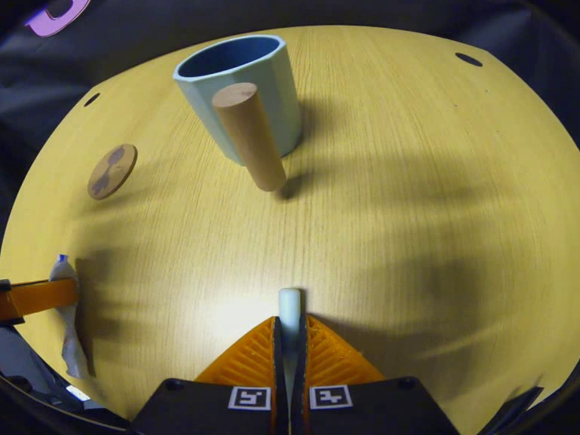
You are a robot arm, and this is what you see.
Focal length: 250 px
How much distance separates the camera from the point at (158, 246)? 0.180m
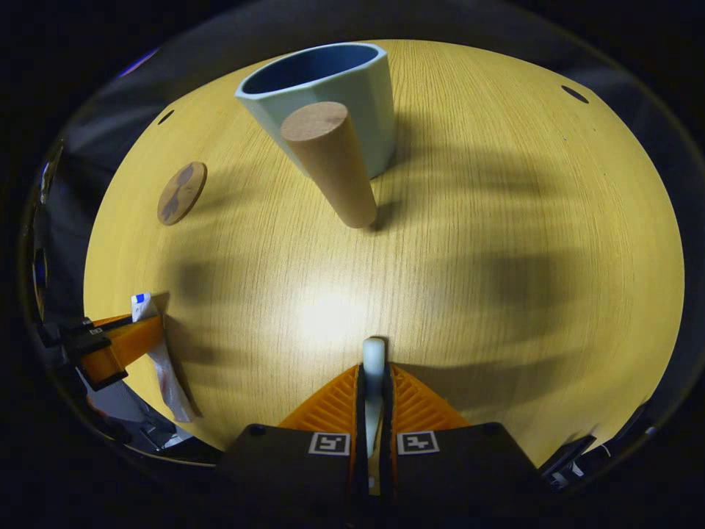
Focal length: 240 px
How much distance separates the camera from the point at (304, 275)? 0.156m
